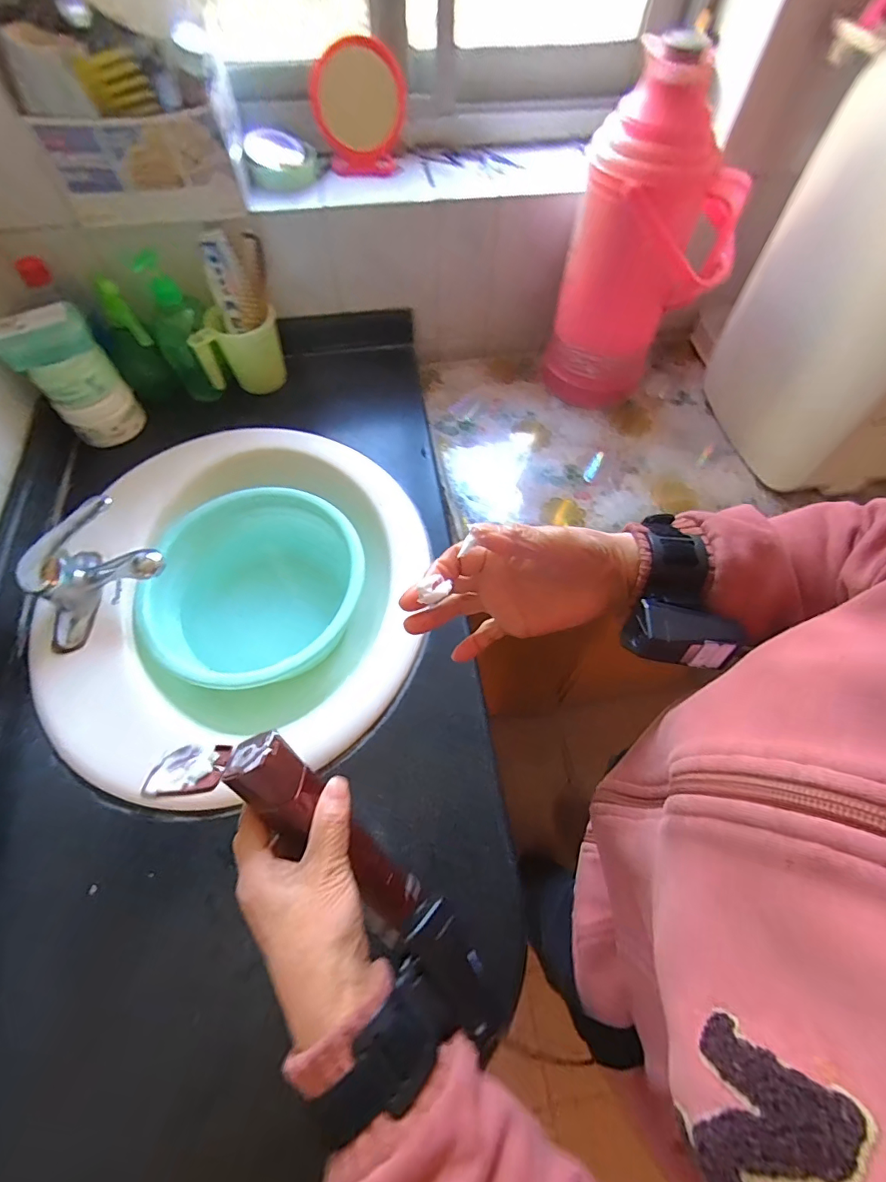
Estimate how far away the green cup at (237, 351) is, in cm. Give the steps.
Endpoints: (190, 348), (278, 328)
True size ~ 12.8 cm
Apparent size = sqrt((278 - 190)**2 + (348 - 328)**2) = 90 px
Focal length ~ 490 px
Distance = focal length * true size / apparent size = 490 * 12.8 / 90 = 69.7 cm
